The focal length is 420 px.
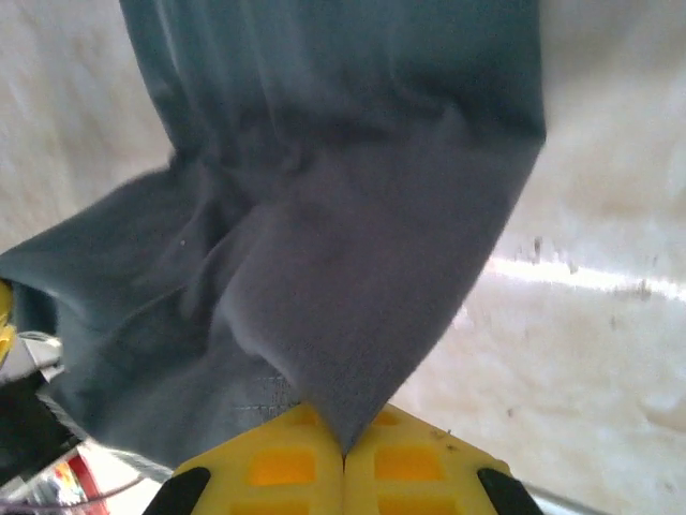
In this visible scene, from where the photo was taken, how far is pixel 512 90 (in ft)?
0.528

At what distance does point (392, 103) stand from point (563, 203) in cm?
8.4

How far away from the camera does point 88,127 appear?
0.326 m

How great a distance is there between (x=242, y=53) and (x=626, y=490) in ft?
0.958

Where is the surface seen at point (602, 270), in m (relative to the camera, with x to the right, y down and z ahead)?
(0.106, 0.004, 0.170)

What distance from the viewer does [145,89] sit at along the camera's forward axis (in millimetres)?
274

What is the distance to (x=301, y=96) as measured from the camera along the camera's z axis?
209mm

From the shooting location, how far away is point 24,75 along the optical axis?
0.347 meters

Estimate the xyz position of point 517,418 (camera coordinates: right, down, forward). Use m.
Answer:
(0.092, 0.083, 0.221)

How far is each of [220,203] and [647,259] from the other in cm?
21.1

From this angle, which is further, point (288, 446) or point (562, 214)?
point (562, 214)

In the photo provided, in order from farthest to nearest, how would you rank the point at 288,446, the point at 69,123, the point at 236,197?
the point at 69,123 > the point at 236,197 > the point at 288,446

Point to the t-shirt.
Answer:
(354, 268)

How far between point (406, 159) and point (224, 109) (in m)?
0.118

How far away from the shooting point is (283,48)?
0.204 metres

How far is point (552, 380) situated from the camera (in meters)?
0.202

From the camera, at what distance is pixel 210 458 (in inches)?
2.62

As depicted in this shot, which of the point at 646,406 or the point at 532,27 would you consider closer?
the point at 532,27
